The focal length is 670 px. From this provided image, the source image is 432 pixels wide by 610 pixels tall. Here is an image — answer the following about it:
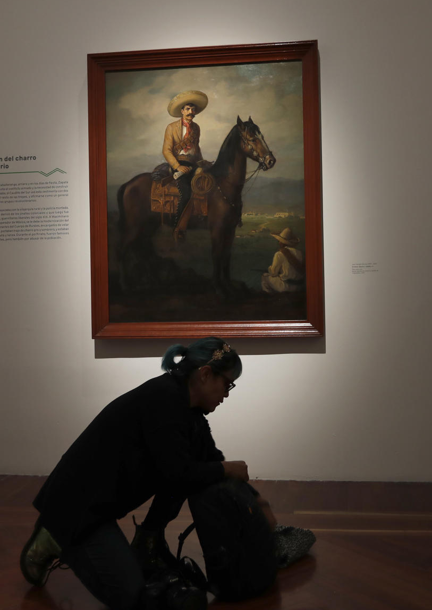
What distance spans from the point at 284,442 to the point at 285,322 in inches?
38.0

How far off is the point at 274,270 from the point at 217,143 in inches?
44.5

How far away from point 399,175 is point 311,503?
2.58m

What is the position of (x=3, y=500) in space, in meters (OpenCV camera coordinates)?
(-1.60, 1.47, 5.00)

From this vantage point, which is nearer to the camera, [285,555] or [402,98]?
[285,555]

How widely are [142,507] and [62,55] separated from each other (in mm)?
3704

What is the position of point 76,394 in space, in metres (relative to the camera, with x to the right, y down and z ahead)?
(-1.18, 0.75, 5.61)

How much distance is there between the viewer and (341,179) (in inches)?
208

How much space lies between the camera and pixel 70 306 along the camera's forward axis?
5.62 metres

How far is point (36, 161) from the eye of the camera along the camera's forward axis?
5609mm

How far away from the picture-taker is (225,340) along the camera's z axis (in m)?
5.48

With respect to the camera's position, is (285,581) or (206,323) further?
(206,323)

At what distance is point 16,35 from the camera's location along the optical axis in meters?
5.60

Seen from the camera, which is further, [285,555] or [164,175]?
[164,175]

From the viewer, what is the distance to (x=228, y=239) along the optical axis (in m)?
5.35

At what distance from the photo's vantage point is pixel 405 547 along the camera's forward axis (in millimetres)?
3913

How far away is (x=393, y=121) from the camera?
17.1ft

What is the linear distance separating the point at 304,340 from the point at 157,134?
207cm

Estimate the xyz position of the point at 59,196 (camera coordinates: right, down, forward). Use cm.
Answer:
(-132, -91, 559)

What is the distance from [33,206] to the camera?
5.63 metres

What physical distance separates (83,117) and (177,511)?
3414 mm
